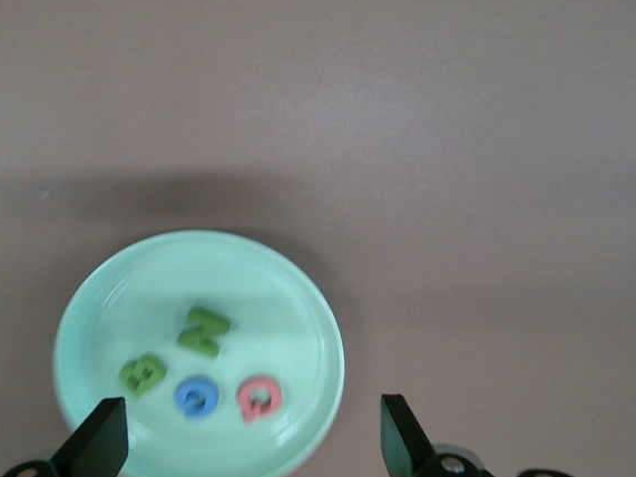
[request] To get the tool pointing straight at the pale green plate at column 146, row 290, which way do I go and by how much? A rough figure will do. Answer in a sentence.
[reply] In the wrist camera view, aligning the jaws with the pale green plate at column 146, row 290 takes a move of 8 cm left and 1 cm up.
[request] tcp to the pale green plate at column 146, row 290 along the approach axis, how far
A rough figure will do. Answer in a sentence.
[reply] The gripper's remaining advance to be level with the pale green plate at column 146, row 290 is 14 cm.
